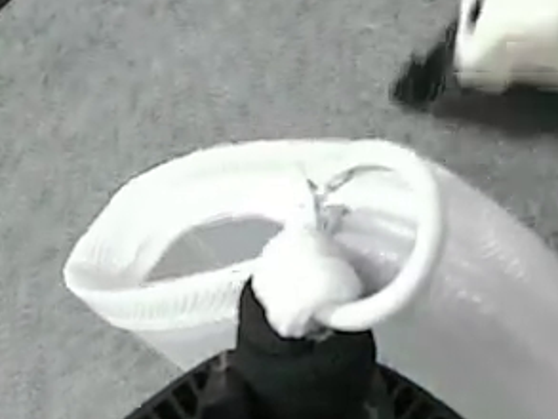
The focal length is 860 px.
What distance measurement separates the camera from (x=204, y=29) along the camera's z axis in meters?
0.51

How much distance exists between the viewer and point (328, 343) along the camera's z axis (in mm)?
118

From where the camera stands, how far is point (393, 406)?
0.386ft

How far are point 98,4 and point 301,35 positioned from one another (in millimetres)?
141

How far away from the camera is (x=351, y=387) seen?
120 mm

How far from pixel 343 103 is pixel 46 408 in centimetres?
20.5

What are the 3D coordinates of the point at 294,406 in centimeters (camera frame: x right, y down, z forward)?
(0.2, 2.7, 12.0)

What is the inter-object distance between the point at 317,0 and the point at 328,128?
0.308 feet

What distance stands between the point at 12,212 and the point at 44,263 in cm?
4.2

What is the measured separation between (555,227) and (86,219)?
0.23 meters

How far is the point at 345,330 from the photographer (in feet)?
0.38

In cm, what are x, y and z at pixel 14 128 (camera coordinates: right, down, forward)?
(-14.9, -4.5, 50.3)

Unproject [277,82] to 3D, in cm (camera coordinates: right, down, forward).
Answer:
(-0.1, -6.8, 46.6)

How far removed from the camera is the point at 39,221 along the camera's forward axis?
0.46m

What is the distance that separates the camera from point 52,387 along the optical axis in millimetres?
400

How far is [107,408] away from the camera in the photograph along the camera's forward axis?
385mm

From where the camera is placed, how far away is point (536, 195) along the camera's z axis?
38.4 centimetres
